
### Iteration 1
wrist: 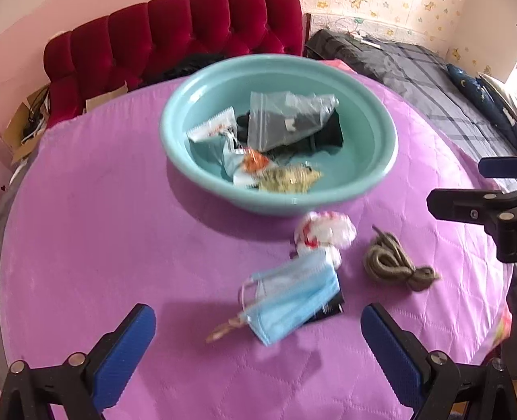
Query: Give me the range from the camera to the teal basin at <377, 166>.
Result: ~220 mm
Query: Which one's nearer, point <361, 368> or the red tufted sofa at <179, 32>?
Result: point <361, 368>

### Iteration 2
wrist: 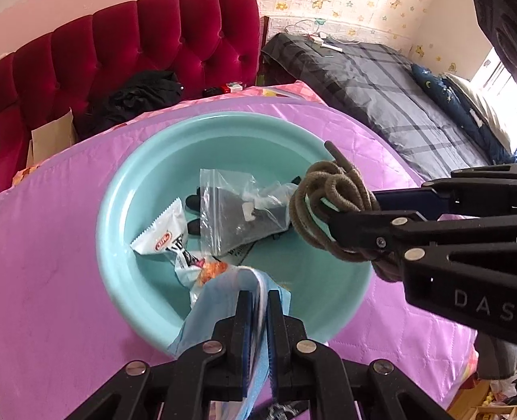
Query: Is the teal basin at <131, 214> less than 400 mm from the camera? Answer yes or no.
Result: yes
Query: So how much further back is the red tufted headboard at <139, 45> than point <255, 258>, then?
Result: ~464 mm
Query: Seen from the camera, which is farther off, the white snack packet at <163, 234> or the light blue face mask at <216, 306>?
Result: the white snack packet

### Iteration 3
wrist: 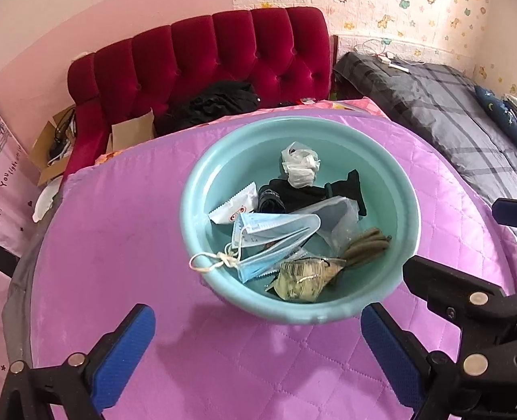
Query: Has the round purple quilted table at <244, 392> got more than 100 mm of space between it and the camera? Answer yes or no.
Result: yes
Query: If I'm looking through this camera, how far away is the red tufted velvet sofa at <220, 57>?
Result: ~949 mm
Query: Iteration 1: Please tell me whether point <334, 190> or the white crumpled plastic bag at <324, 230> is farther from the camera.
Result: the white crumpled plastic bag at <324, 230>
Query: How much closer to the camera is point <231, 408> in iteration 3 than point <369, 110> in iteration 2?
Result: 660 mm
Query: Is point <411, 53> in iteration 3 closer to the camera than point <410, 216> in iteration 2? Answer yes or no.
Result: no
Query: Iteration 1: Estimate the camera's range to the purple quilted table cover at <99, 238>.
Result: ~268 mm
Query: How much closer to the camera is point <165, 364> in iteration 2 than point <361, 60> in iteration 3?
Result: 1016 mm
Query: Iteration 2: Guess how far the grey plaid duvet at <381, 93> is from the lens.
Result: ~1009 mm
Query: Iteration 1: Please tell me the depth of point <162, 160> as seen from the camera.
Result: ~335 mm
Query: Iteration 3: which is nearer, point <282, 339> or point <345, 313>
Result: point <345, 313>
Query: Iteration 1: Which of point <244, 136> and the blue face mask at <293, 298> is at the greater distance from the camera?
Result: point <244, 136>
